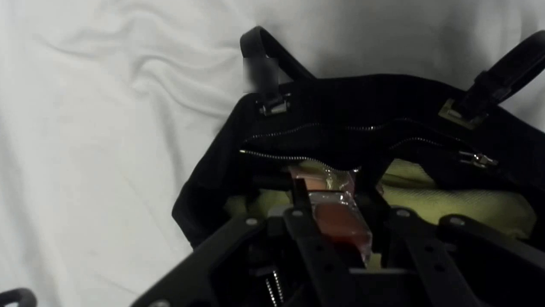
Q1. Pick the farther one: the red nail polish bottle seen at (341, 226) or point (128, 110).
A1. Point (128, 110) is the more distant one.

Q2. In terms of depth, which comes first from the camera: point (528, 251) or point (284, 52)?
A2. Should be point (528, 251).

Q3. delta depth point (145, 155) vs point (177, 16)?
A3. Something like 73 mm.

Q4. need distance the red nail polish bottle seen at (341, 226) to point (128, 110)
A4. They're about 287 mm apart.

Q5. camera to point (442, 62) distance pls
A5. The camera is 266 mm from point (442, 62).

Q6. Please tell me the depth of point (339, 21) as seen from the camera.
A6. 268 mm or so.

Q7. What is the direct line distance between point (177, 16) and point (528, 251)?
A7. Around 298 mm.

